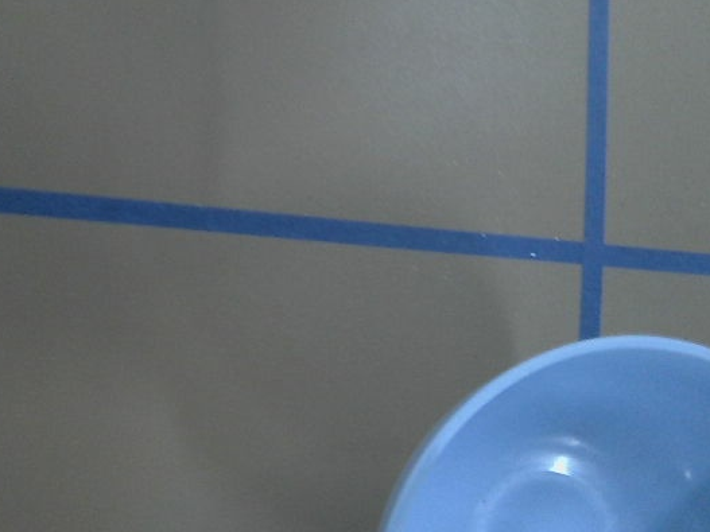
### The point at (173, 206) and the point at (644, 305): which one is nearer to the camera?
point at (173, 206)

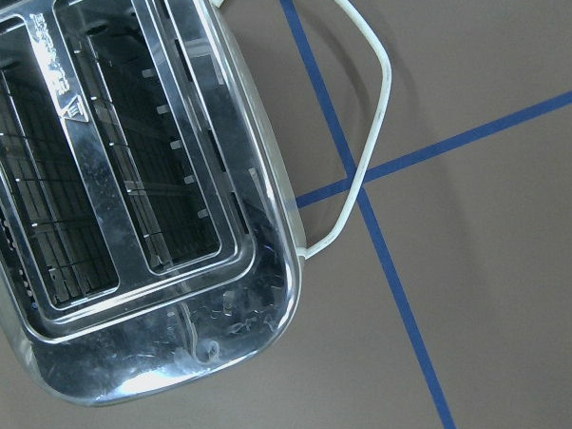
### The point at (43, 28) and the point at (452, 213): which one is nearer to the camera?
point at (43, 28)

